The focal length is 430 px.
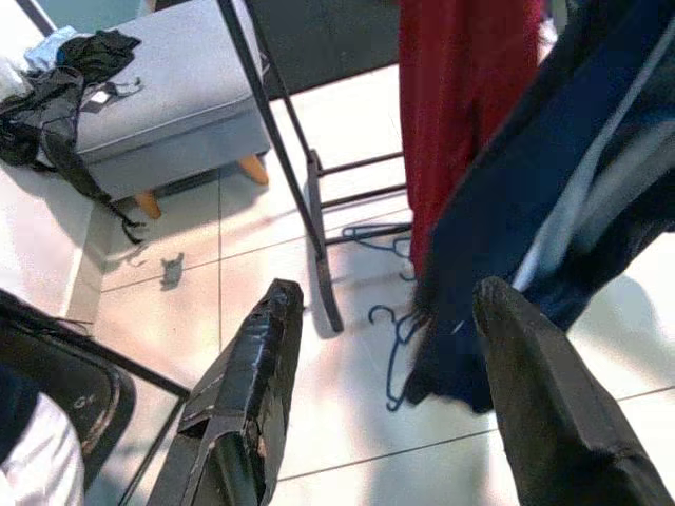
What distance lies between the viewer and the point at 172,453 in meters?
0.062

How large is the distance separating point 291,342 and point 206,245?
113.0 cm

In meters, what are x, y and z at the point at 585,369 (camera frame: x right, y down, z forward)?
(0.042, 0.020, 0.073)

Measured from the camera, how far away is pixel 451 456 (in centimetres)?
74.8

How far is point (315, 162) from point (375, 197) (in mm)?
180

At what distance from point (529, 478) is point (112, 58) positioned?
1.221 metres

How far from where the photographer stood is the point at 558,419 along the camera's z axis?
67 mm

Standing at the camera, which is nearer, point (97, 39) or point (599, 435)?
point (599, 435)

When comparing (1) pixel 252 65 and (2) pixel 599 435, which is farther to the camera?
(1) pixel 252 65

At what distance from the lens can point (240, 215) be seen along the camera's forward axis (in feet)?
3.917

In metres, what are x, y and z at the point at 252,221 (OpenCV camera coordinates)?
(-0.245, -0.084, 1.171)

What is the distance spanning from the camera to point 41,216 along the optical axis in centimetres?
101.4

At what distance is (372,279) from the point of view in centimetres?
98.2

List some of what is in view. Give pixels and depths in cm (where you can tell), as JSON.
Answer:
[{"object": "navy garment", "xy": [527, 210]}, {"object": "red garment", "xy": [464, 106]}, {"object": "grey upholstered bench", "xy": [159, 117], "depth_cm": 92.2}]

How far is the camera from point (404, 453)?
0.769 meters

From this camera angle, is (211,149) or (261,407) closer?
(261,407)

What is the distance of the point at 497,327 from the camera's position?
0.094 meters
